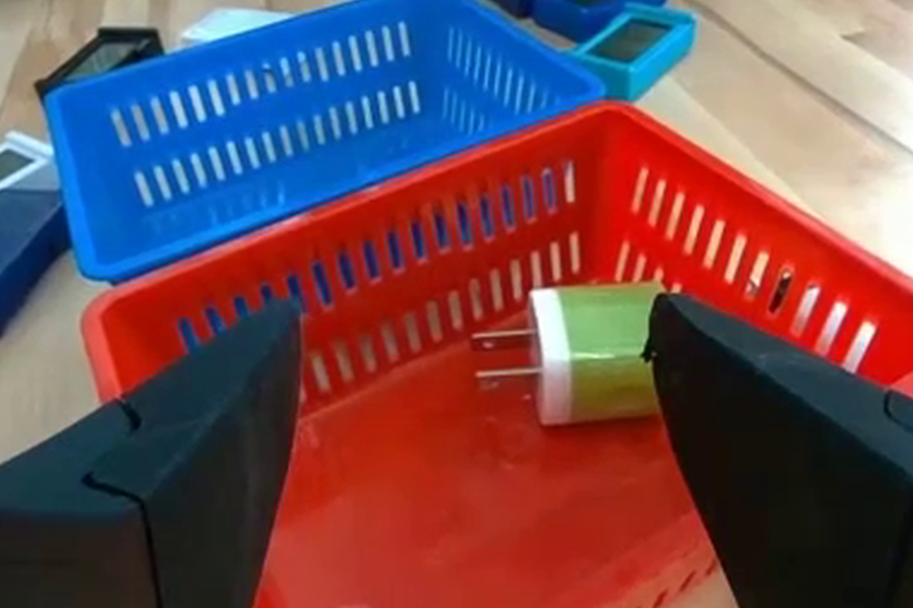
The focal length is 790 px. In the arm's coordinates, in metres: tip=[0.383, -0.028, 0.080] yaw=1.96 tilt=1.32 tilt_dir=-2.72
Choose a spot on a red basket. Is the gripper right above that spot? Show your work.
Red basket: at (484, 527)
Going straight down, the gripper lands: below the picture
Error right in the picture ≈ -0.008 m
Error up in the picture ≈ 0.031 m
Picture right, in the arm's axes = (cos(yaw), sin(yaw)) = (cos(1.96), sin(1.96)) = (-0.379, 0.925)
Picture up, in the arm's axes = (-sin(yaw), cos(yaw)) = (-0.925, -0.379)
Move = error right × picture right + error up × picture up = -0.008 × (-0.379, 0.925) + 0.031 × (-0.925, -0.379) = (-0.026, -0.019) m
New position = tip + move = (0.383, -0.028) + (-0.026, -0.019) = (0.357, -0.047) m
Distance to move = √((-0.026)² + (-0.019)²) = 0.032 m
Lined up (within 0.02 m)? 0.032 ≥ 0.02, so no
